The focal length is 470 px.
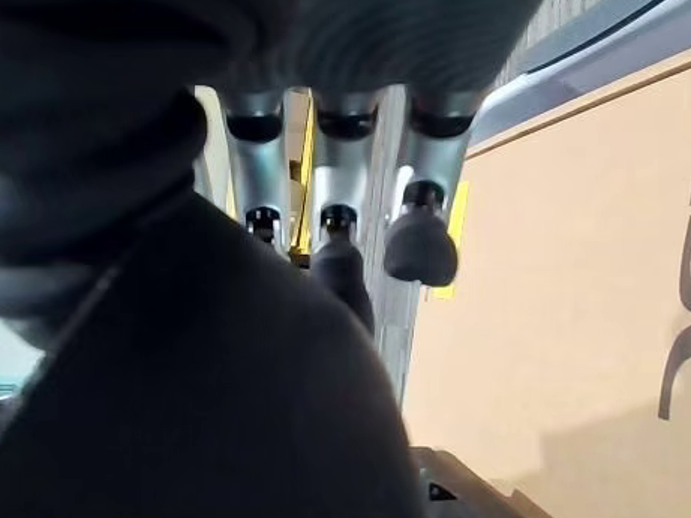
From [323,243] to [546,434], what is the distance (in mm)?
318

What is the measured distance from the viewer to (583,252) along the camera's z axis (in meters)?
0.376

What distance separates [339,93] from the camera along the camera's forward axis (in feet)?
0.377

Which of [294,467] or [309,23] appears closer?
[294,467]

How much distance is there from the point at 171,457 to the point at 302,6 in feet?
0.227

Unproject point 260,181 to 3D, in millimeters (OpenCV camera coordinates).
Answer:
(-25, -22, 134)

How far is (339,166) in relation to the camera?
13.8 cm

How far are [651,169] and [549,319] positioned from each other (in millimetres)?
123

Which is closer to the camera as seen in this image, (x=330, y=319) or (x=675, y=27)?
(x=330, y=319)

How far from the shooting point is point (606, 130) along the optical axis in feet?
1.224

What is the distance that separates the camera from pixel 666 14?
0.369 metres

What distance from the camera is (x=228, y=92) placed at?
0.355 feet

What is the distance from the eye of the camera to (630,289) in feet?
1.106

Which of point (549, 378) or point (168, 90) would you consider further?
point (549, 378)

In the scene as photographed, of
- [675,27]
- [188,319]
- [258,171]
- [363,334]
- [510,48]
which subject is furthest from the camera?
[675,27]

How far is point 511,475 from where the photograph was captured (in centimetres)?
39.8

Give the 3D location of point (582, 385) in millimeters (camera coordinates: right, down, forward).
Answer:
(164, 90, 355)

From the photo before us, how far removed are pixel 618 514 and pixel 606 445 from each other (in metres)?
0.041

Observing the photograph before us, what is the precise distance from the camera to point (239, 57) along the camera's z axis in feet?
0.239

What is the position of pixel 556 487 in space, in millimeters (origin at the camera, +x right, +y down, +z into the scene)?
(151, 166, 357)

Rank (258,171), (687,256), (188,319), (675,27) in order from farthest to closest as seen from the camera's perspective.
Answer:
(675,27)
(687,256)
(258,171)
(188,319)

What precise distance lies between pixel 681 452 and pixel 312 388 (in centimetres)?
30.1

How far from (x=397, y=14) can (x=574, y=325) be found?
336mm
